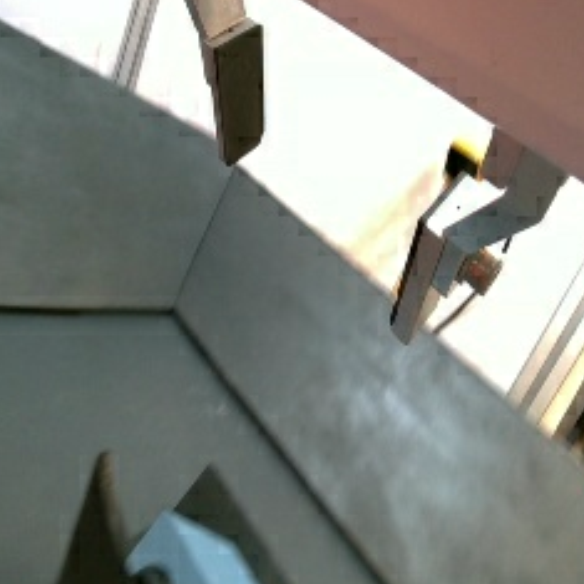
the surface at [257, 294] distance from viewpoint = 49.7 centimetres.
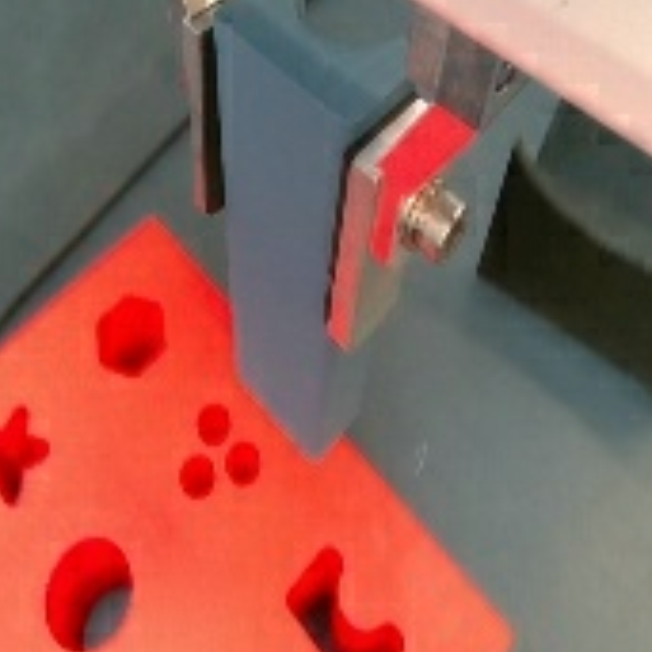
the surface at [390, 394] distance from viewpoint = 33.2 centimetres.
